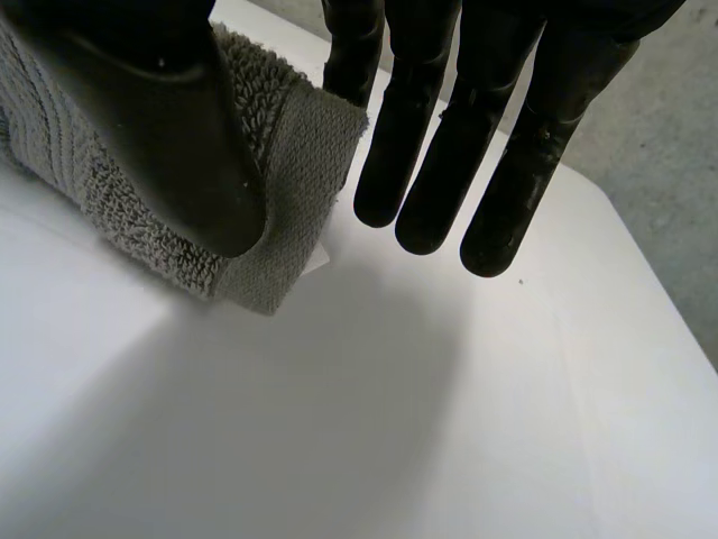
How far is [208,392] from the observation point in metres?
0.117

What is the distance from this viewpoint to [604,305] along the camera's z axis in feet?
0.929

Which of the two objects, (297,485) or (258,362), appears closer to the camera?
(297,485)

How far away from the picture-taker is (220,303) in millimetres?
140

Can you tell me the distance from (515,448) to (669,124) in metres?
0.579

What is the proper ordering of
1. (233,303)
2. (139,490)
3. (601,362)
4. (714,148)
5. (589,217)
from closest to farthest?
1. (139,490)
2. (233,303)
3. (601,362)
4. (589,217)
5. (714,148)

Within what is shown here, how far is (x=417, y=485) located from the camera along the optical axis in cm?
12.4

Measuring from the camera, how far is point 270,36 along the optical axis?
50.5cm

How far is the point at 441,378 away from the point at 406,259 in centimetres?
7.2

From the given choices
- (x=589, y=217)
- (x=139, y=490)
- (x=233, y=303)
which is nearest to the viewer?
(x=139, y=490)

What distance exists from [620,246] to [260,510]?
0.419 meters

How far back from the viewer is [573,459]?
160 millimetres

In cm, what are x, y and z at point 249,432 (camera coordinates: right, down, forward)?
(-2.7, 4.3, 11.4)

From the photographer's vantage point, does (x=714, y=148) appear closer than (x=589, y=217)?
No

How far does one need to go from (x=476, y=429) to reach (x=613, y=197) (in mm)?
580

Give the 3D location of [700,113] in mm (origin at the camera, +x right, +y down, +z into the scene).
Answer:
(425, -187, 538)

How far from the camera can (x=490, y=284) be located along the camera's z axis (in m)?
0.236

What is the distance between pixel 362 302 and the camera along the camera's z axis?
177mm

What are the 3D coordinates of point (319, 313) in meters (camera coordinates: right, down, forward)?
(-0.013, 0.017, 0.161)

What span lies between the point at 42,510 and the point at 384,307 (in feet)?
0.408

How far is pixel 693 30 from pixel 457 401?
58.5cm

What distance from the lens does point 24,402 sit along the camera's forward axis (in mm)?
97

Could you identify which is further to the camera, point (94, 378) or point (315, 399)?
point (315, 399)
